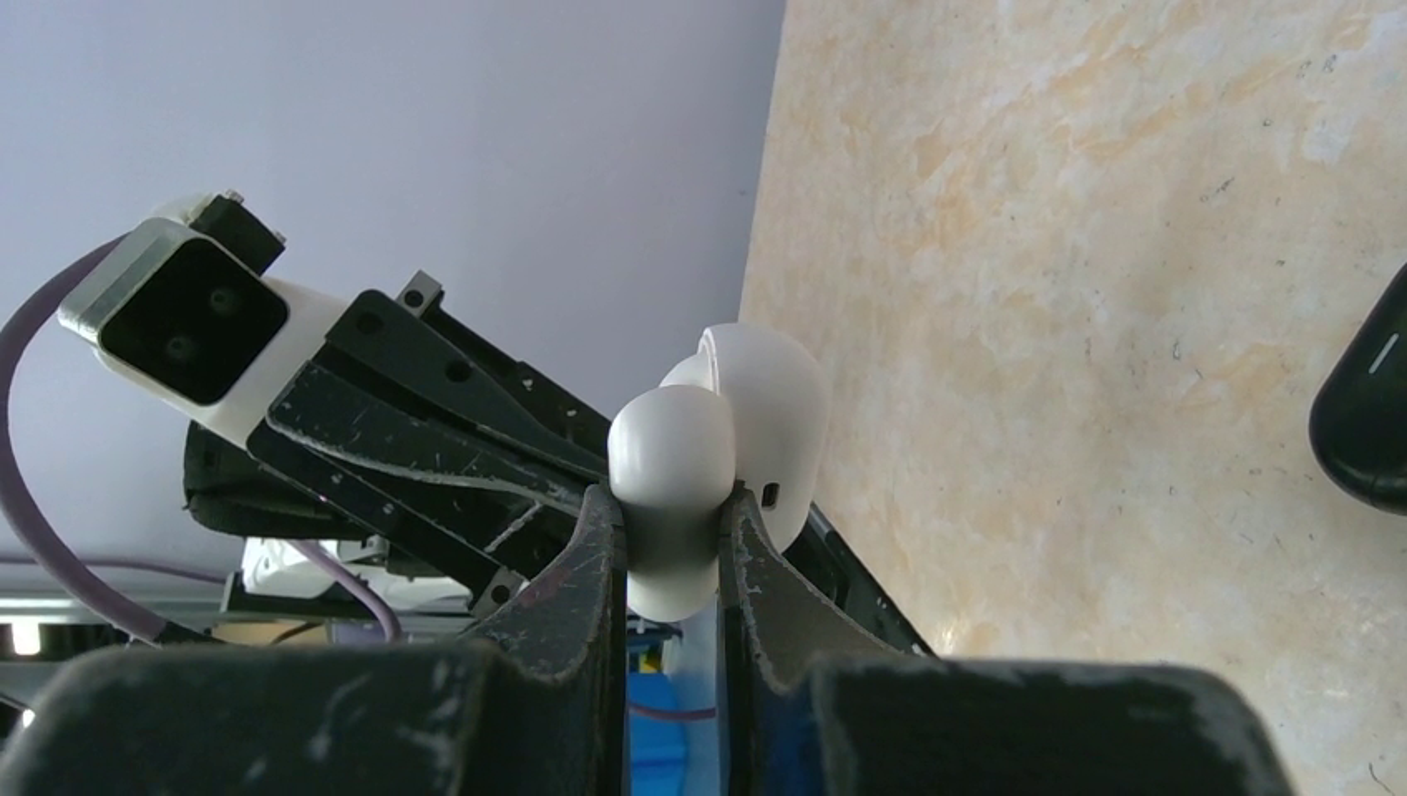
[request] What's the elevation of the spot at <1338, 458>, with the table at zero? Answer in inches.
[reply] 0.9 inches
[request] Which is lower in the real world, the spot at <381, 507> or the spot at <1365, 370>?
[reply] the spot at <1365, 370>
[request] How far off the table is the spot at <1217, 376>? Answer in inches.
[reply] 0.0 inches
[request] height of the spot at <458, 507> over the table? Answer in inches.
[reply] 8.9 inches
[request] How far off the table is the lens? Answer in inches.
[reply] 8.2 inches
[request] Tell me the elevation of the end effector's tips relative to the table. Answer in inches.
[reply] 6.9 inches
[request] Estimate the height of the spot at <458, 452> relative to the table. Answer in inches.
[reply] 8.9 inches
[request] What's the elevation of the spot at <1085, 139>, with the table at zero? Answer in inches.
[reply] 0.0 inches
